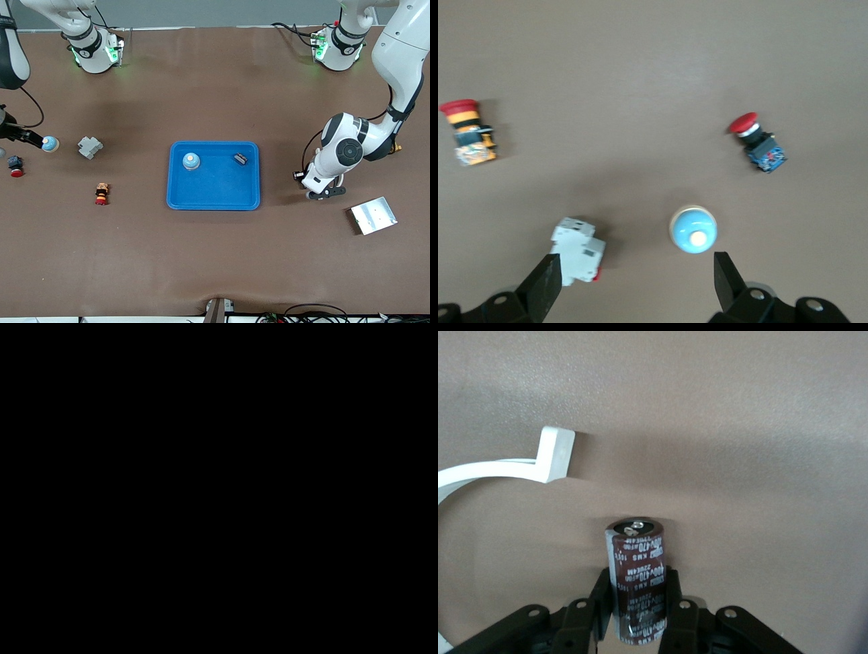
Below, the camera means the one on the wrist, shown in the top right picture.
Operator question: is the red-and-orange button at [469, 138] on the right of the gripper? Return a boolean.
False
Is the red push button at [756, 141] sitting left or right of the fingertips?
Right
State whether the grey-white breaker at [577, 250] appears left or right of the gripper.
Left
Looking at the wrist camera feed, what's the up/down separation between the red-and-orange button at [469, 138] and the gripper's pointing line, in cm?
7.1 cm up
